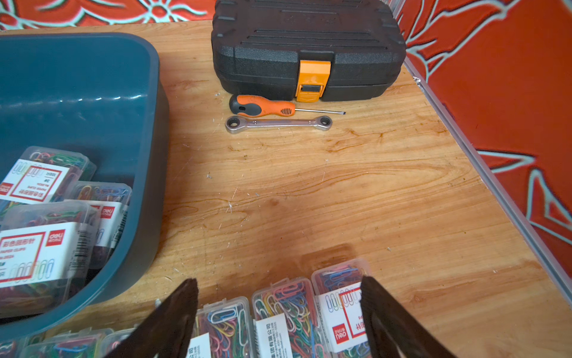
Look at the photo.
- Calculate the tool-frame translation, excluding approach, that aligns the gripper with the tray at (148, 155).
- 10.0 centimetres to the left, 3.2 centimetres up.
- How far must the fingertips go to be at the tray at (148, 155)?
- About 13.1 centimetres.
